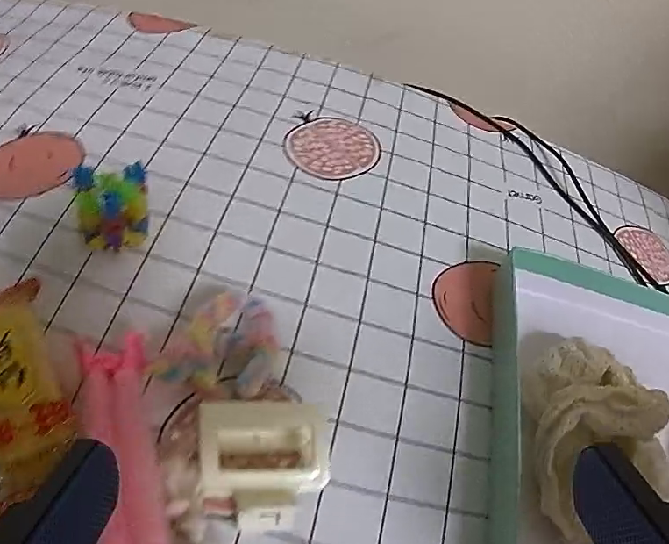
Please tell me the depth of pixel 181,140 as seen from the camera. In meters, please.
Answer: Pixel 181,140 sits about 0.332 meters away.
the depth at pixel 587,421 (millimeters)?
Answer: About 216 millimeters.
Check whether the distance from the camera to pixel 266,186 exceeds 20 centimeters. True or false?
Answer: True
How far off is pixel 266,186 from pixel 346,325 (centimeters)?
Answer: 10.5 centimeters or so.
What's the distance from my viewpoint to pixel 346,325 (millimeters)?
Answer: The depth is 274 millimeters.
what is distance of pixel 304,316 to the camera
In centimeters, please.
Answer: It's 27.1 centimeters away.
